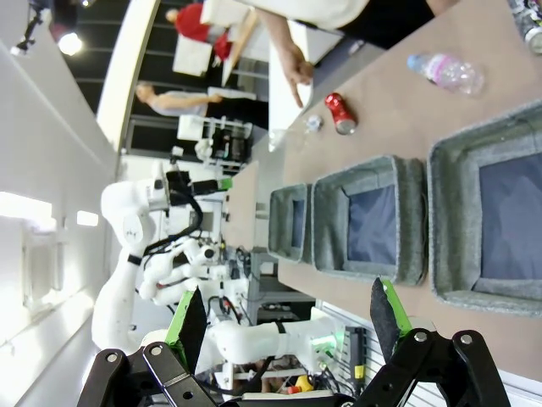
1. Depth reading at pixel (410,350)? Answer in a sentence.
Looking through the camera, pixel (410,350) is about 8.9 cm away.
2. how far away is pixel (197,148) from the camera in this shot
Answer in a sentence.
The distance from the camera to pixel (197,148) comes out to 541.1 cm.
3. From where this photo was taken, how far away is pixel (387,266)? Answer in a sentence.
From the lens, pixel (387,266) is about 57.5 cm away.
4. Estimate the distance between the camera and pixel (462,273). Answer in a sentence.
From the lens, pixel (462,273) is about 38.4 cm away.
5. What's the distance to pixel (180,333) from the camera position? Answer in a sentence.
The camera sees pixel (180,333) at a depth of 11.6 cm.
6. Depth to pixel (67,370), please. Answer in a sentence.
Measured from the camera, pixel (67,370) is 263.0 cm away.
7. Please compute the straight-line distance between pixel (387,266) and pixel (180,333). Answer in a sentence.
Measured point to point, pixel (387,266) and pixel (180,333) are 53.4 cm apart.
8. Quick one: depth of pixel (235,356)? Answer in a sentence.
From where the picture was taken, pixel (235,356) is about 85.2 cm away.
